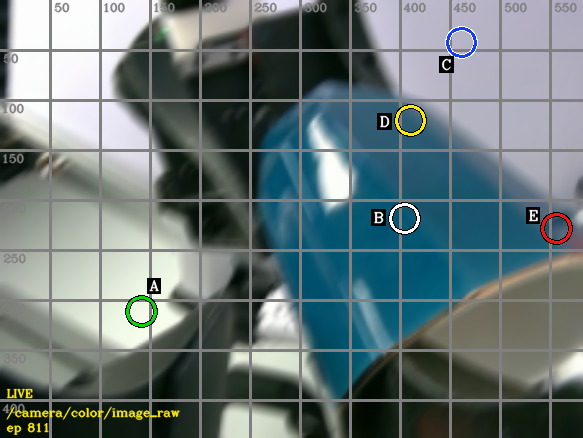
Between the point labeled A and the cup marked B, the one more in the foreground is the cup marked B.
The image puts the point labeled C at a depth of 56.3 cm.
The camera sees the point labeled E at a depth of 8.8 cm.
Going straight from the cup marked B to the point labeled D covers 3.8 cm.
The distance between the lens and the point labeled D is 12.2 cm.
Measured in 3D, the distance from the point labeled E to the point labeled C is 55.3 cm.
